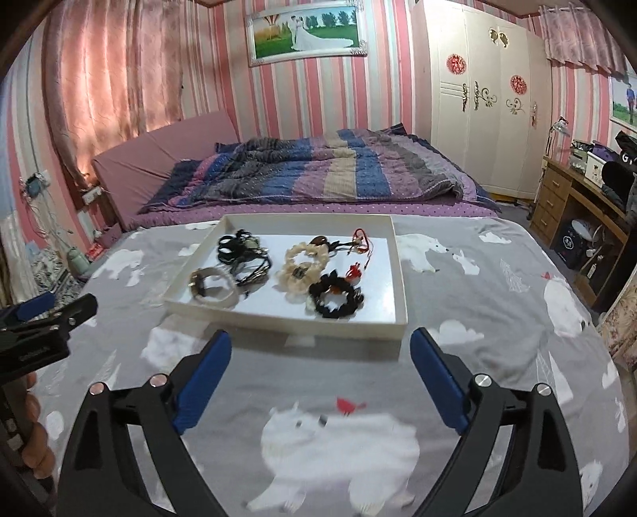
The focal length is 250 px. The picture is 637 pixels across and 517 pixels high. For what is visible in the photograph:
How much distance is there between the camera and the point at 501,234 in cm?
41.7

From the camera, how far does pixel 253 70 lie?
2.17 m

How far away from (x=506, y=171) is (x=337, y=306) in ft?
9.27

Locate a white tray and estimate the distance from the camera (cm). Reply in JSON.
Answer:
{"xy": [285, 318], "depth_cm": 26.7}

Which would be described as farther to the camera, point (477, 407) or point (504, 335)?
point (504, 335)

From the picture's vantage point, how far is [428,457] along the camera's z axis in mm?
156

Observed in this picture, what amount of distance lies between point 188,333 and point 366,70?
294.7 cm

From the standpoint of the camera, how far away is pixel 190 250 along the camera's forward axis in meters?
0.44

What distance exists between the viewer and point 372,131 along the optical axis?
7.898ft

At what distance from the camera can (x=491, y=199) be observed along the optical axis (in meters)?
1.03

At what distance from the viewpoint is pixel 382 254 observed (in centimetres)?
39.4

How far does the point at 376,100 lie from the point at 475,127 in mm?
1147

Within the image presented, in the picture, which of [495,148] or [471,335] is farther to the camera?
[495,148]

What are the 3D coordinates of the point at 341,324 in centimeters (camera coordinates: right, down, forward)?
(2.4, 6.8, 25.9)

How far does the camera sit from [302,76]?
2.22m

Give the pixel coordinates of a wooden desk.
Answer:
(577, 207)

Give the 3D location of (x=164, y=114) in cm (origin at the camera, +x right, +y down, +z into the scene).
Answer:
(-136.0, -129.4, 155.1)

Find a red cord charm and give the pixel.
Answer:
(360, 239)

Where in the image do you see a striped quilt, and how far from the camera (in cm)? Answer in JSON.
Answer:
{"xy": [319, 171], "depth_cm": 137.5}

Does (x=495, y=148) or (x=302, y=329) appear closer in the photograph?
(x=302, y=329)

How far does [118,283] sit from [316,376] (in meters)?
0.44

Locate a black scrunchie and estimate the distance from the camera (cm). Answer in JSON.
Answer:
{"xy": [337, 298], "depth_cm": 32.6}

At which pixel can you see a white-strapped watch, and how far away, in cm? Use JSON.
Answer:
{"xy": [211, 284], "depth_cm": 36.3}
